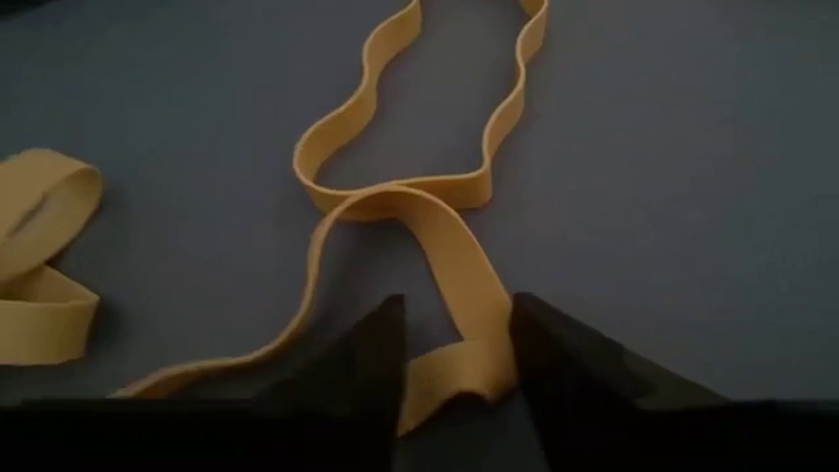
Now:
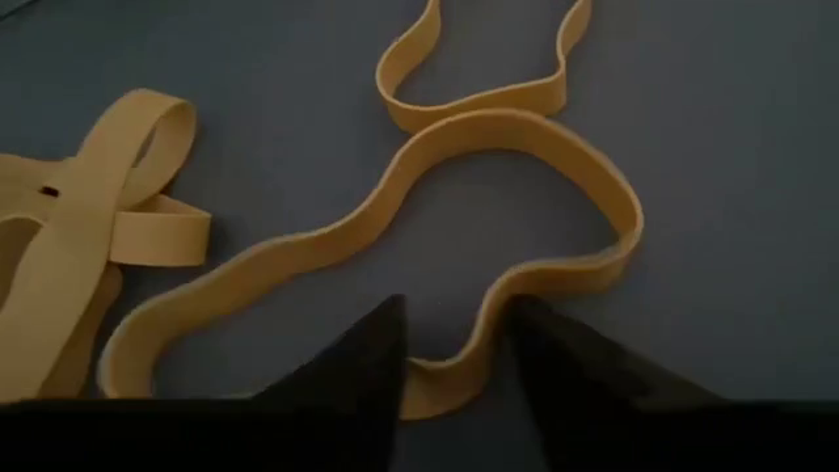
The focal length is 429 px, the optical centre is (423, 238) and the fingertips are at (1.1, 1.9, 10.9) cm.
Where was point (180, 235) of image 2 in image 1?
[58, 325]
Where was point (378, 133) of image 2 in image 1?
[295, 217]
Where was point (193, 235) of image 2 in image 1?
[73, 322]
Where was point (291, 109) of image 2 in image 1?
[207, 183]
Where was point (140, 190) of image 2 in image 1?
[22, 261]
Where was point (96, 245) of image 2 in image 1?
out of view
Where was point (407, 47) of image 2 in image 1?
[330, 130]
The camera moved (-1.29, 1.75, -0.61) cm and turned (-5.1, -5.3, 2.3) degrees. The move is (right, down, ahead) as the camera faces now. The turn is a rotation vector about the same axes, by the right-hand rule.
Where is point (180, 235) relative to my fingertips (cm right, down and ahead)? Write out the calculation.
Same point in image 1: (58, 325)
Lens distortion: small
Without the rotation = (58, 325) rotated by (5.1, 5.3, -2.3) degrees = (129, 294)
Parallax in y = 294 - 235 = 59 px
Pixels from centre = 294 - 238 = 56 px
Depth = (focal length * move down - pixels from centre * move ahead) / parallax = (429 * 1.75 - 56 * (-0.61)) / 59 = (750.75 - (-34.16)) / 59 = 784.91 / 59 = 13.3 cm
Right of the camera = (x - centre x) * depth / focal length = (180 - 423) * 13.3 / 429 = -7.5 cm
Down from the camera = (y - centre y) * depth / focal length = (235 - 238) * 13.3 / 429 = -0.1 cm
Offset = (right, down, depth) - fingertips = (-7.5, -0.1, 13.3) - (1.1, 1.9, 10.9) = (-8.6, -2.0, 2.4) cm
Between the fingers? no
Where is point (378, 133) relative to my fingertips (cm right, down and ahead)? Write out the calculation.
Same point in image 1: (295, 217)
Lens distortion: small
Without the rotation = (295, 217) rotated by (5.1, 5.3, -2.3) degrees = (335, 184)
Parallax in y = 184 - 133 = 51 px
Pixels from centre = 184 - 238 = -54 px
Depth = (focal length * move down - pixels from centre * move ahead) / parallax = (429 * 1.75 - (-54) * (-0.61)) / 51 = (750.75 - 32.94) / 51 = 717.81 / 51 = 14.1 cm
Right of the camera = (x - centre x) * depth / focal length = (378 - 423) * 14.1 / 429 = -1.5 cm
Down from the camera = (y - centre y) * depth / focal length = (133 - 238) * 14.1 / 429 = -3.5 cm
Offset = (right, down, depth) - fingertips = (-1.5, -3.5, 14.1) - (1.1, 1.9, 10.9) = (-2.6, -5.4, 3.2) cm
Between the fingers? no
